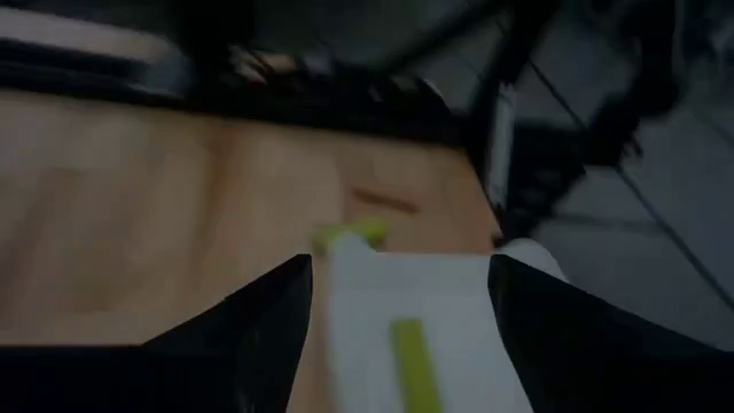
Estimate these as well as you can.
[request] The surface at (442,305) and the surface at (309,196): which one is nearer to the camera?
[reply] The surface at (442,305)
[request] what is distance of the surface at (87,332) to the camera
[reply] About 26.7cm
[request] Tell which is farther away: the surface at (408,364) or the surface at (224,308).
[reply] The surface at (408,364)
[request] What depth does the camera see the surface at (1,135) at?
[reply] About 37.0cm
[request] Depth estimate for the surface at (188,38), please.
[reply] About 39.9cm
